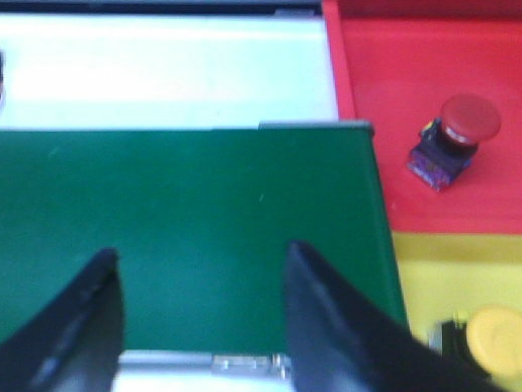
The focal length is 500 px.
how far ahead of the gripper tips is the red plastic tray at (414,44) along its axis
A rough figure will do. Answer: 37 centimetres
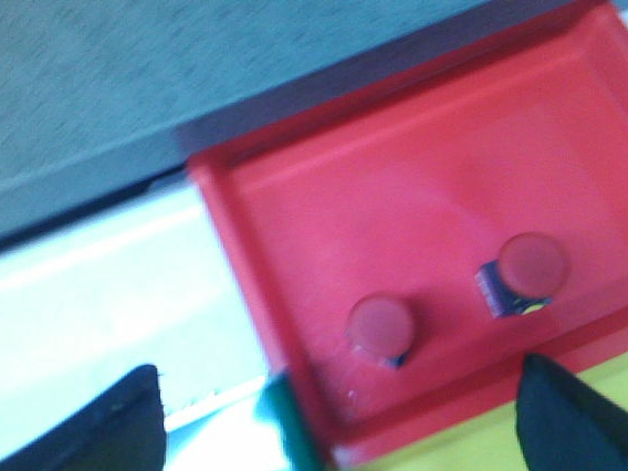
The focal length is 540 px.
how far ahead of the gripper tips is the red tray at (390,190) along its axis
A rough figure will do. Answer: 29 centimetres
